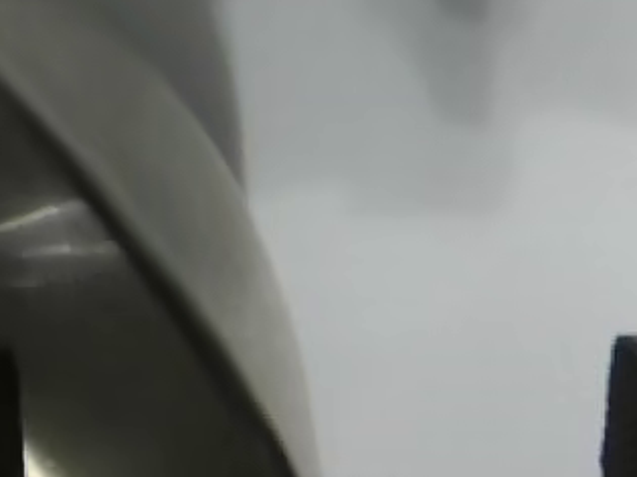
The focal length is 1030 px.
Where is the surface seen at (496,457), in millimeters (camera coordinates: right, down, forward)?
(35, 43, 209)

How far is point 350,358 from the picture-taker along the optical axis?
204 mm

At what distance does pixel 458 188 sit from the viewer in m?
0.188

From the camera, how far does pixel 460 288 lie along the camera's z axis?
7.70 inches

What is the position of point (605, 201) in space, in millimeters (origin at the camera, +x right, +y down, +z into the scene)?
(51, -7, 186)

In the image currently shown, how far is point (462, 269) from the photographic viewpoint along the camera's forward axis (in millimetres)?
194

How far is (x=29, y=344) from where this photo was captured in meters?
0.201

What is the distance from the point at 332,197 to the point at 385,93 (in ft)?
0.072

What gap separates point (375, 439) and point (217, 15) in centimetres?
9.0

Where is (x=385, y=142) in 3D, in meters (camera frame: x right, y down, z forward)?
(0.012, -0.017, 0.186)

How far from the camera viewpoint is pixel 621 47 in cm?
17.5

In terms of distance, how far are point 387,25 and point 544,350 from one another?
6.9 centimetres

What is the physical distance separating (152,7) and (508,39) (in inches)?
2.46

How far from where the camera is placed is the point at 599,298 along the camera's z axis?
0.634 feet

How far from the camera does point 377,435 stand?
21.0 cm

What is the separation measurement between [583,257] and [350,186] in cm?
4.4

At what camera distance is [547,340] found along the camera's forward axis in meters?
0.198
